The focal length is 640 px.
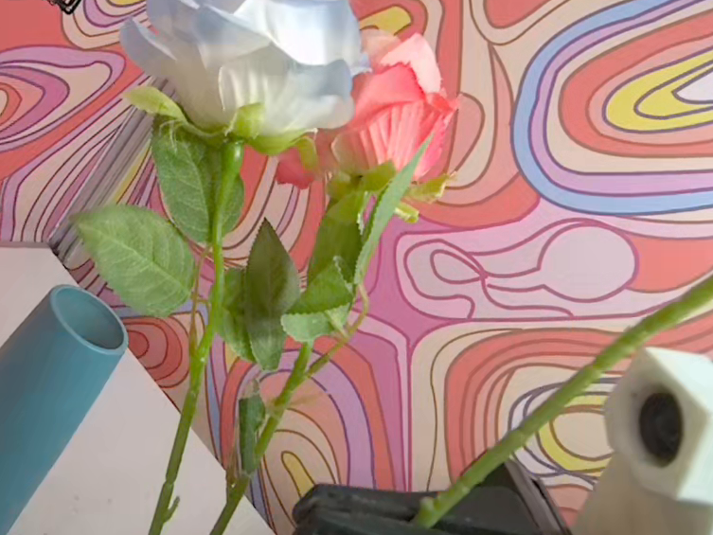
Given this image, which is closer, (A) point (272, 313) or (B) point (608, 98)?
(A) point (272, 313)

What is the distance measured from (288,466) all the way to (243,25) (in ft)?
2.486

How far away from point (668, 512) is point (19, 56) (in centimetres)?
74.5

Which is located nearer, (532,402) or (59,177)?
(532,402)

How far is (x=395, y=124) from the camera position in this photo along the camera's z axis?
261mm

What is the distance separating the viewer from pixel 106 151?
92.7 centimetres

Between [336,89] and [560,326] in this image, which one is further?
[560,326]

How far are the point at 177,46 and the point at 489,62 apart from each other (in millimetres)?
664

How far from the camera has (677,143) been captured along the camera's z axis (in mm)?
768

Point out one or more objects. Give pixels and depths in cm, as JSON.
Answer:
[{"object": "pink rose", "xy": [396, 118], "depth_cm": 26.1}]

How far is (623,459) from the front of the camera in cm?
22.6

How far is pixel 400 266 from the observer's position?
840mm

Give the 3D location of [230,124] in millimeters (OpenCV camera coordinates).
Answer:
(-46, -48, 219)

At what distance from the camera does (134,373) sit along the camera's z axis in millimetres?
848

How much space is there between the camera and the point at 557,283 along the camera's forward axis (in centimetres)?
79.8

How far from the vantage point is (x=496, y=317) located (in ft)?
2.667

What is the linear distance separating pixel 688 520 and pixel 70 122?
32.62 inches

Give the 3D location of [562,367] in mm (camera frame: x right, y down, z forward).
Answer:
(218, 103, 798)
